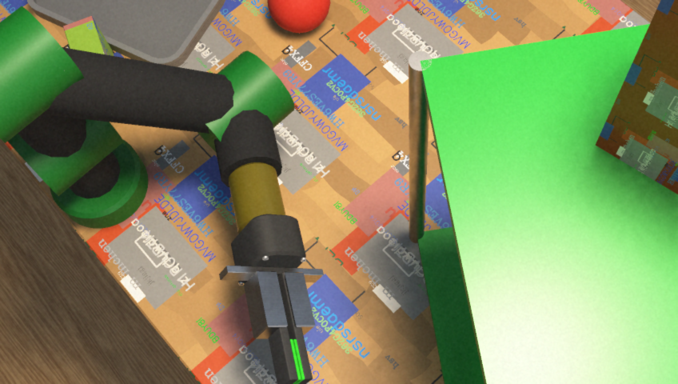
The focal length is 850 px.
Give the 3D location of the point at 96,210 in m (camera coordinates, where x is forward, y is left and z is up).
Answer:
(0.809, 0.231, -0.018)

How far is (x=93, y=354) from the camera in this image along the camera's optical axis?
152.4cm

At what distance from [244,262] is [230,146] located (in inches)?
4.01

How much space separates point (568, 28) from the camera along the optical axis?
88.8 centimetres

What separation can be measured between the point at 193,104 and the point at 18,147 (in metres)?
0.156

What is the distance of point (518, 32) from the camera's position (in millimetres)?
891

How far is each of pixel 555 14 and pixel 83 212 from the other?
522mm

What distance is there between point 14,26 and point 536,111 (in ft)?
1.203

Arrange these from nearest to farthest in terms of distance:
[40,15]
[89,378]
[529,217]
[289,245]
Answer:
[529,217] < [289,245] < [40,15] < [89,378]

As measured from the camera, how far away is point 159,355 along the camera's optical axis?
59.62 inches

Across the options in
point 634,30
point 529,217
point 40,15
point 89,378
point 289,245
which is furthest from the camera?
point 89,378

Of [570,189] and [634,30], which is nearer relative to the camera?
[570,189]

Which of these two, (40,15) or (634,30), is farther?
(40,15)

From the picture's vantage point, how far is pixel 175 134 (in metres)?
0.875

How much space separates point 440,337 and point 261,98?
0.869ft

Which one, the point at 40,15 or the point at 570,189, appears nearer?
the point at 570,189

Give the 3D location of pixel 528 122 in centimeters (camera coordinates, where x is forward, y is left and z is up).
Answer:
(50.1, -11.2, 4.1)

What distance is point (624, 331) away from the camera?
0.449 metres

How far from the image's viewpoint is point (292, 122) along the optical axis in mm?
870

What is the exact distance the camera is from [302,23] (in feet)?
2.865

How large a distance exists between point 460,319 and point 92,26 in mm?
464

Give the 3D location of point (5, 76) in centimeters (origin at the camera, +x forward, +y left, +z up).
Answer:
(59.2, 23.2, 8.0)

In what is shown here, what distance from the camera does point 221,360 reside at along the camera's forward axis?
77.9 centimetres
